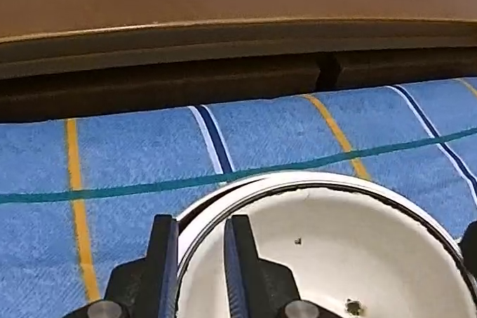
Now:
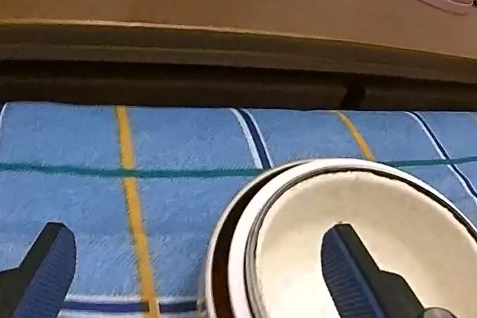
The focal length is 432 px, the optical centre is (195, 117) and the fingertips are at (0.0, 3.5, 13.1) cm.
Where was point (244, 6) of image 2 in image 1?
out of view
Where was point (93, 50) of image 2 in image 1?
[35, 64]
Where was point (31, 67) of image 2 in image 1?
out of view
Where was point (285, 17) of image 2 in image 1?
out of view
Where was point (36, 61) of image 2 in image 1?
out of view
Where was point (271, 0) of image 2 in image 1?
out of view
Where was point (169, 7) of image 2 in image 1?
[113, 6]
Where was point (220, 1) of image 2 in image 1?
out of view
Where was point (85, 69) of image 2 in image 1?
[36, 82]
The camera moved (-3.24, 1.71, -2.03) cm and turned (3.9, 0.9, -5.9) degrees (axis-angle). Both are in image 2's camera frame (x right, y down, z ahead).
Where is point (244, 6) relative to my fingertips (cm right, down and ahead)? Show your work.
Match in image 1: out of view, so can't triangulate
Estimated depth ≈ 30.9 cm
Right of the camera ≈ 3.6 cm
Down from the camera ≈ -8.1 cm
Offset = (right, down, depth) − fingertips = (3.6, -8.1, 30.9) − (0.0, 3.5, 13.1) = (3.6, -11.6, 17.8) cm
Would closing now pinch that exact spot? no
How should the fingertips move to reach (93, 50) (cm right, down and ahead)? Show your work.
Match in image 1: (35, 64)
Lens distortion: too large to triangulate
Estimated depth ≈ 26.4 cm
Right of the camera ≈ -6.4 cm
Down from the camera ≈ -4.2 cm
Offset = (right, down, depth) − fingertips = (-6.4, -4.2, 26.4) − (0.0, 3.5, 13.1) = (-6.4, -7.7, 13.3) cm
Would closing now pinch that exact spot? no
